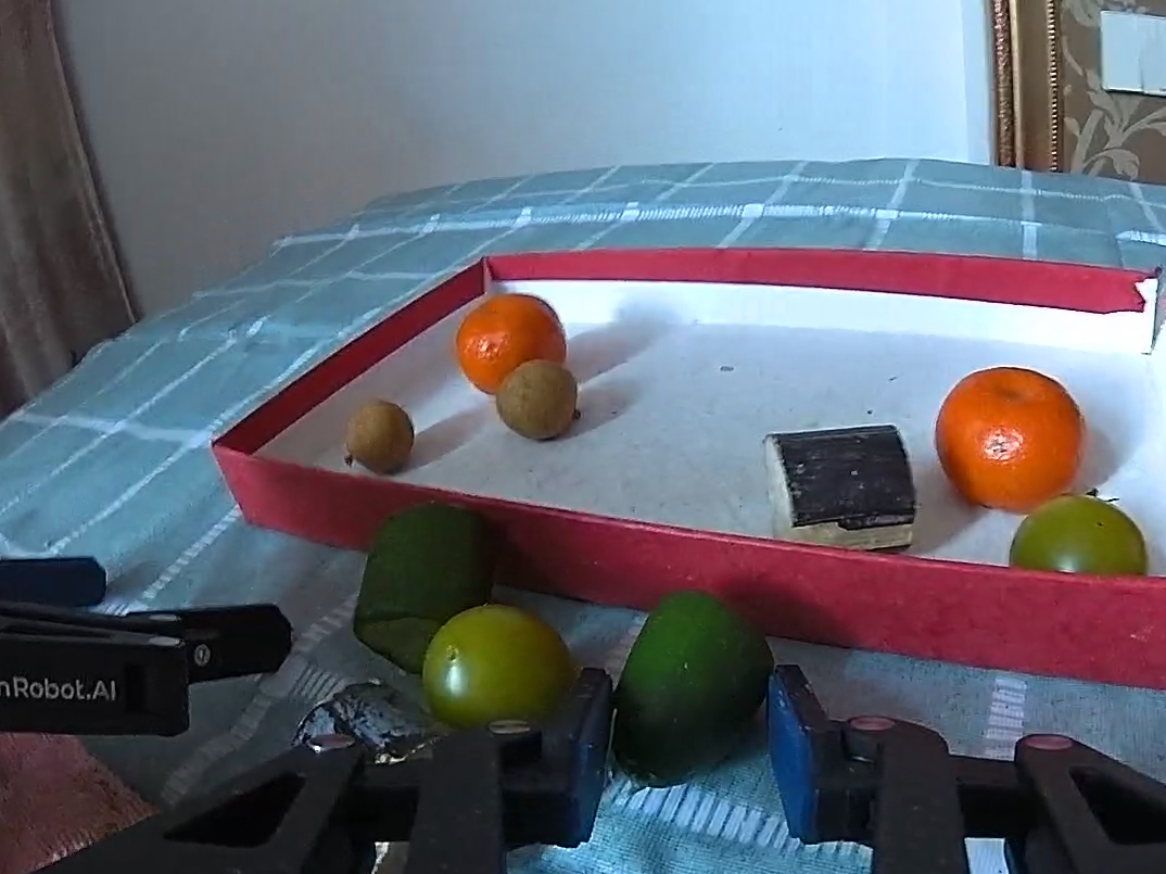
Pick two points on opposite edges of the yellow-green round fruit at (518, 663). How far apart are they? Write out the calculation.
Physical size ≈ 3.2 cm
Endpoints: (421, 669), (574, 660)
Size in the image = √((574 - 421)² + (669 - 660)²) = 153 px
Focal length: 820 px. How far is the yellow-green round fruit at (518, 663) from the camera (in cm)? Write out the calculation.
Distance = focal length × physical size / size in the image = 820 × 3.2 / 153 = 17.2 cm
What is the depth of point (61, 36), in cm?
81.1
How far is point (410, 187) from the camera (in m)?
0.94
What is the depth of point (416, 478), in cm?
27.6
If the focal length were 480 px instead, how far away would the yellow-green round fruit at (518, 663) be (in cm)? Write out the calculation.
Distance = focal length × physical size / size in the image = 480 × 3.2 / 153 = 10.0 cm
